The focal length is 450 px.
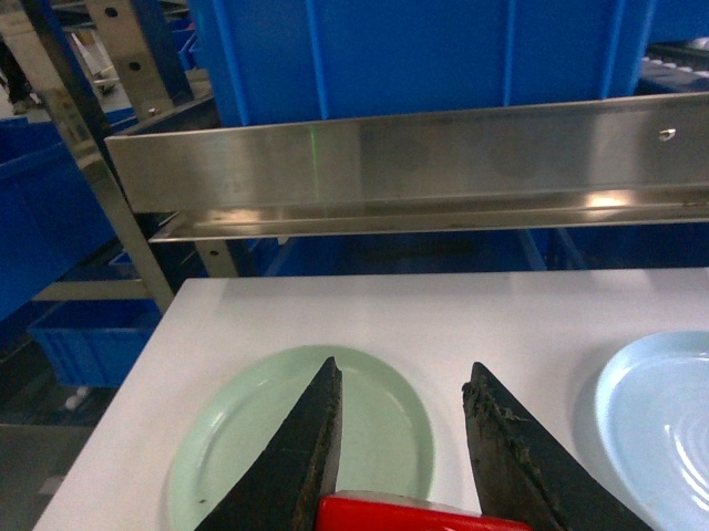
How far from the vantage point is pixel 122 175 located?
0.378 m

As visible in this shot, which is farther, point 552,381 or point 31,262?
point 31,262

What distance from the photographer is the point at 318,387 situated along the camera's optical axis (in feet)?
0.282

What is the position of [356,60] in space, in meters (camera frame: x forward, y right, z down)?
(0.315, -0.005, -0.153)

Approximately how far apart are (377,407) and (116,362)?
33.85 inches

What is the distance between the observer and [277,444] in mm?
72

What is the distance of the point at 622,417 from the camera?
30.2 centimetres

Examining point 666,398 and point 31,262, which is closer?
point 666,398

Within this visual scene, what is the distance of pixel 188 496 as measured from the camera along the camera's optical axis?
0.294 metres

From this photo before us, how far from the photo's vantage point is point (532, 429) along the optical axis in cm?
7.6

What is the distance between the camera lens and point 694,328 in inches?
14.22

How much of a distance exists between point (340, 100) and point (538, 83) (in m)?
0.141

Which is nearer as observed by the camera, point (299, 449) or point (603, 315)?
point (299, 449)

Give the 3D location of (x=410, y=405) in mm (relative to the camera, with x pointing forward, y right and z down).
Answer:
(330, 36, 99)

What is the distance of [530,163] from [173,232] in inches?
12.92

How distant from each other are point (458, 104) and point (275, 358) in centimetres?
24.6

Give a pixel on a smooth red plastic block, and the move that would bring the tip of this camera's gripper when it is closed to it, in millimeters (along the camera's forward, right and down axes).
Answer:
[414, 513], offset (-38, -1, 12)

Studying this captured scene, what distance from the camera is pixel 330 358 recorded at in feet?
0.350
